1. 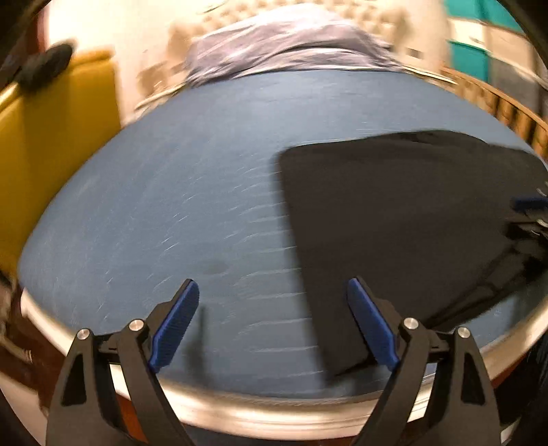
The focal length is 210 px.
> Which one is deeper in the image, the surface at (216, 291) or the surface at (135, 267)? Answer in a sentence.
Looking at the surface at (135, 267) and the surface at (216, 291), the one further back is the surface at (135, 267).
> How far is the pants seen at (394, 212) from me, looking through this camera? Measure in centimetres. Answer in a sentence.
The image puts the pants seen at (394, 212) at a depth of 16.3 centimeters.
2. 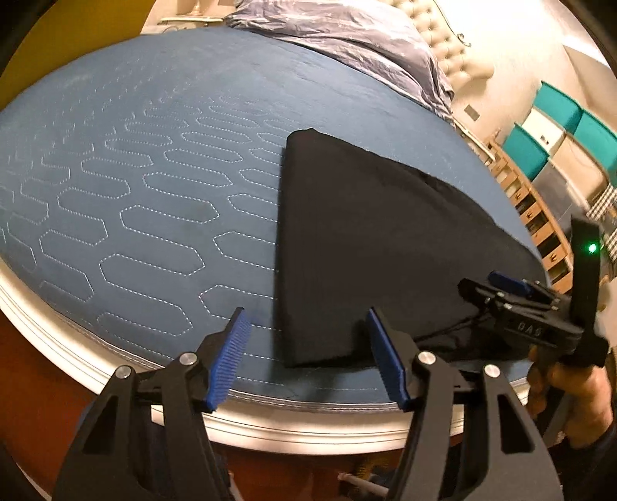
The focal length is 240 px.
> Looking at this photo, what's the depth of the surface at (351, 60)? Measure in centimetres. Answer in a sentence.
The image puts the surface at (351, 60) at a depth of 90.6 centimeters.
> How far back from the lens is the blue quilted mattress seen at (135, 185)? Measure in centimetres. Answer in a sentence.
The image puts the blue quilted mattress seen at (135, 185) at a depth of 13.4 centimeters.
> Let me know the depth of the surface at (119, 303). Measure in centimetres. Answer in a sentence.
The z-distance from the camera to the surface at (119, 303) is 9.4 centimeters.
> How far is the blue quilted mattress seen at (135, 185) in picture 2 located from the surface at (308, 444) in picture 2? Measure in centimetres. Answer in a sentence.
Measured in 3D, the distance from the blue quilted mattress seen at (135, 185) in picture 2 to the surface at (308, 444) in picture 2 is 20.1 centimeters.
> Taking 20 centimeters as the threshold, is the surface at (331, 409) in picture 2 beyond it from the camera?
no
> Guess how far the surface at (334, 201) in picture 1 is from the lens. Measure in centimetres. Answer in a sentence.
The estimated depth of the surface at (334, 201) in picture 1 from the camera is 18.5 centimeters.
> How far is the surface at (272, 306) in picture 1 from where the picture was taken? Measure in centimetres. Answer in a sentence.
The surface at (272, 306) in picture 1 lies at roughly 13.0 centimeters from the camera.
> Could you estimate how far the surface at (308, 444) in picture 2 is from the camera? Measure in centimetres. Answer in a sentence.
The surface at (308, 444) in picture 2 sits 9.7 centimeters from the camera.
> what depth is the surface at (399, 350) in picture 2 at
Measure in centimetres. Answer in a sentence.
The surface at (399, 350) in picture 2 appears at a camera distance of 7.9 centimeters.
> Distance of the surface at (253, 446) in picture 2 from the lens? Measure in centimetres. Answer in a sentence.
Along the camera's viewing axis, the surface at (253, 446) in picture 2 is 8.8 centimeters out.
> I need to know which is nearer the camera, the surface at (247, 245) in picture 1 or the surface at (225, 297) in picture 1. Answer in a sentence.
Comparing the surface at (247, 245) in picture 1 with the surface at (225, 297) in picture 1, the nearer to the camera is the surface at (225, 297) in picture 1.
